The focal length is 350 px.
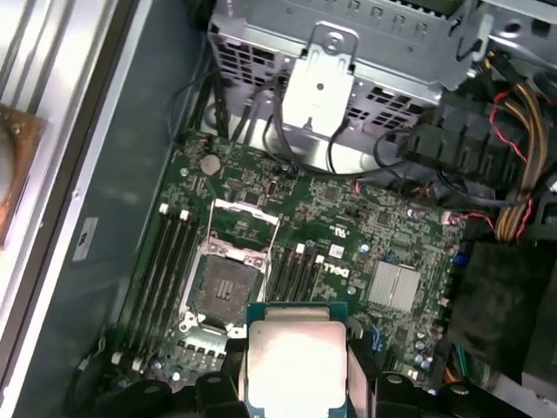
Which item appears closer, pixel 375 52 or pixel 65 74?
pixel 375 52

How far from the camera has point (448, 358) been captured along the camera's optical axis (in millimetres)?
323

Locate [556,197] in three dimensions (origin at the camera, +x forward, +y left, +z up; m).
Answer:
(0.286, -0.235, 0.013)

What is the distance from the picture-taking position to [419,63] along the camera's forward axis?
27.2cm

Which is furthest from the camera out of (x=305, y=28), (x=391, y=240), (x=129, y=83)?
(x=391, y=240)

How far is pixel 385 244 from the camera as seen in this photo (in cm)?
34.8

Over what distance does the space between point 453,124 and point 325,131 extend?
105 millimetres

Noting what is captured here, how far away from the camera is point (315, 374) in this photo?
14.8 centimetres

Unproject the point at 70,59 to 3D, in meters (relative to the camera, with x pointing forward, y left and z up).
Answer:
(0.362, 0.219, 0.162)

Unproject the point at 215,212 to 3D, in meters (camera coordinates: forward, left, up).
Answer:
(0.344, 0.061, 0.001)

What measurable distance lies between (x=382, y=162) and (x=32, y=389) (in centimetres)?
32.6

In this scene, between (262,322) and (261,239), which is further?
(261,239)

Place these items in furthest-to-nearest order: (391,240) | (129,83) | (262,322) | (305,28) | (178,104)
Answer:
(391,240) > (178,104) > (305,28) > (129,83) > (262,322)

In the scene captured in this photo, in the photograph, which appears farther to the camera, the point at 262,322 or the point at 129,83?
the point at 129,83

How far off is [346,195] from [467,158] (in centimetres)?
11.4

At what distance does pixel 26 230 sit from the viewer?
0.360 meters

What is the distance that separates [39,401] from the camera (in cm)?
23.5

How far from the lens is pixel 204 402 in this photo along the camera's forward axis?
9.2 centimetres

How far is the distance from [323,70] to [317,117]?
0.124ft

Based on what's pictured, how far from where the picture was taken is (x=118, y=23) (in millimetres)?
197

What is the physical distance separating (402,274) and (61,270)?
0.287 metres

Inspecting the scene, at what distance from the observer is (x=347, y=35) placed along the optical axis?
0.890ft

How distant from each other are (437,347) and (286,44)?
1.027 feet
